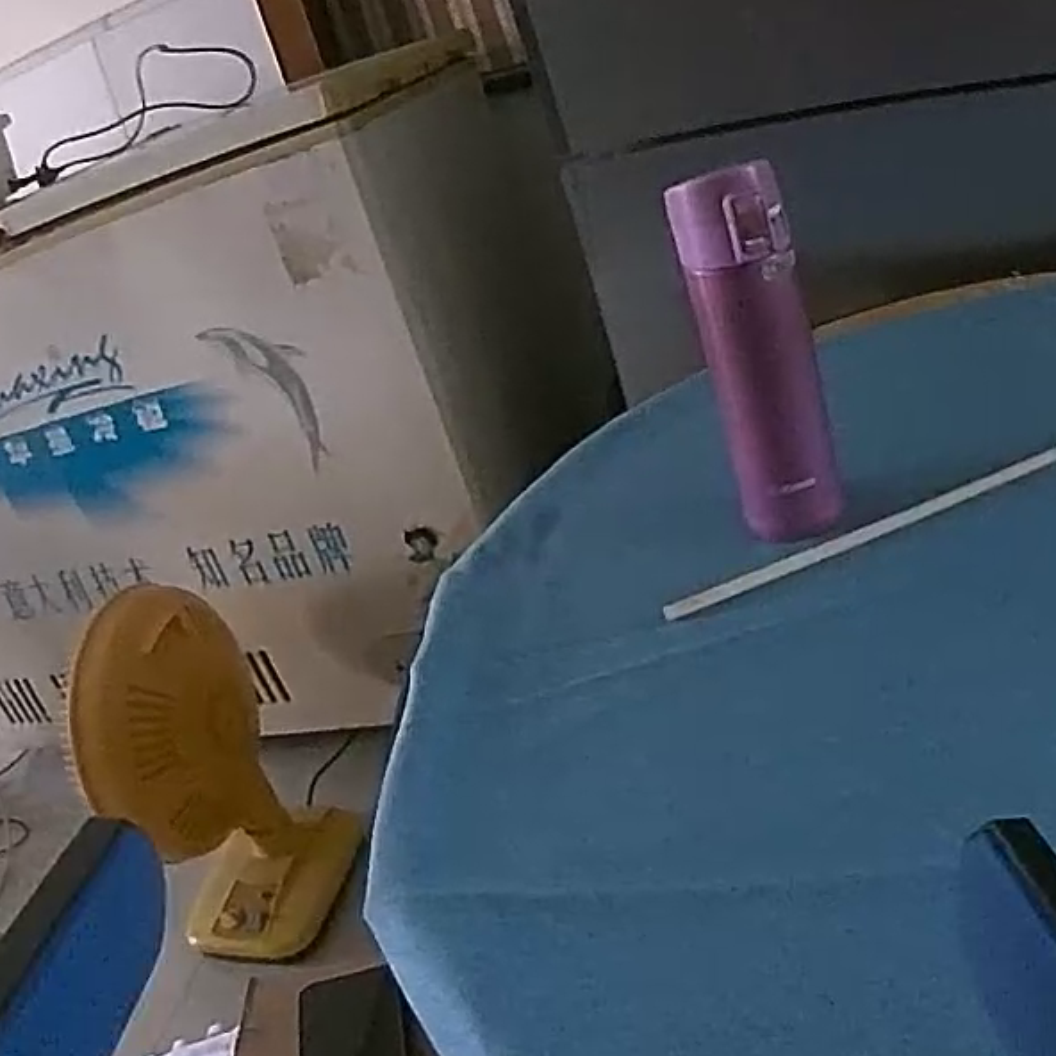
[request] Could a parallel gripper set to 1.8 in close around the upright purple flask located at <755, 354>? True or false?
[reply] False.
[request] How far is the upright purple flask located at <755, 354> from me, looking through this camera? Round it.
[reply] I'd say 23 in.
